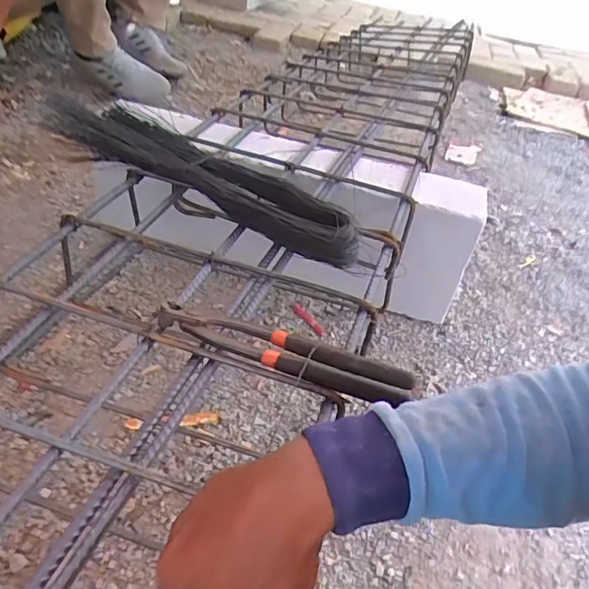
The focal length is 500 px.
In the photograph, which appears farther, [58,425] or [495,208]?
[495,208]

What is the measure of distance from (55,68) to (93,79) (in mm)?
119

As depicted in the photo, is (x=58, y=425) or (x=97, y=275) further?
(x=97, y=275)

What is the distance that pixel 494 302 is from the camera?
836mm

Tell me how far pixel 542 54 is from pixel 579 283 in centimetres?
156.5

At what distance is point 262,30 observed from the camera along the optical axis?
2.166 m

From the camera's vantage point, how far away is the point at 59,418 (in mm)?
598

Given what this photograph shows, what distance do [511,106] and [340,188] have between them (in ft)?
4.215

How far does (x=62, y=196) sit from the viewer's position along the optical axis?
0.969 m

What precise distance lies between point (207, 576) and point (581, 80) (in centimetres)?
215.2

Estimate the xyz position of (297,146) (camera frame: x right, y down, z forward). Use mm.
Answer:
(5, -223, 756)

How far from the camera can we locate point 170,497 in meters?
0.522

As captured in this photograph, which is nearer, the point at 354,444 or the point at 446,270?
the point at 354,444

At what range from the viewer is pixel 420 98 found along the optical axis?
1.318 meters

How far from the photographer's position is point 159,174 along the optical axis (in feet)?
1.993

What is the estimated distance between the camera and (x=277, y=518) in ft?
0.788

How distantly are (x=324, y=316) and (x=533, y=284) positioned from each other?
1.293 feet

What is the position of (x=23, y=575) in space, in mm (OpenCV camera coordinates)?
(-249, 258, 462)

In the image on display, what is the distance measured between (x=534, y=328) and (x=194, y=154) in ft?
1.908

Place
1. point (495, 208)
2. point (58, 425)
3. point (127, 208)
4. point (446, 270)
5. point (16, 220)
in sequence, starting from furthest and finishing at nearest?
point (495, 208)
point (16, 220)
point (446, 270)
point (127, 208)
point (58, 425)

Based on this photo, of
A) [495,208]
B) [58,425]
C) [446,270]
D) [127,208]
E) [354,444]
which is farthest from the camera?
[495,208]

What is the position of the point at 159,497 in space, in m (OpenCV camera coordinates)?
(-0.141, 0.212, 0.525)

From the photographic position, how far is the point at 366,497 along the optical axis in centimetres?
24.6
